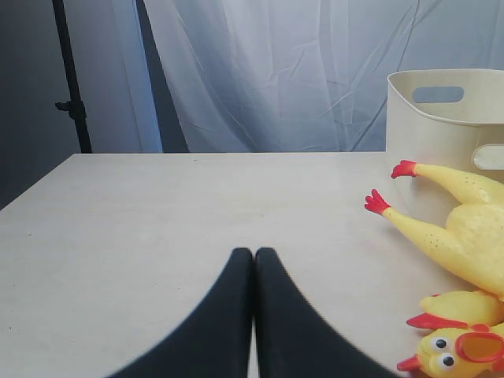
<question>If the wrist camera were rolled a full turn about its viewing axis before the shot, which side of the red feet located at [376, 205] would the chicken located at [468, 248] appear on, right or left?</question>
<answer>right</answer>
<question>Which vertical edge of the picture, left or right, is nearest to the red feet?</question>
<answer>right</answer>
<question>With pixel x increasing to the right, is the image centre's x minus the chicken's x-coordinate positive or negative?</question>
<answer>negative</answer>
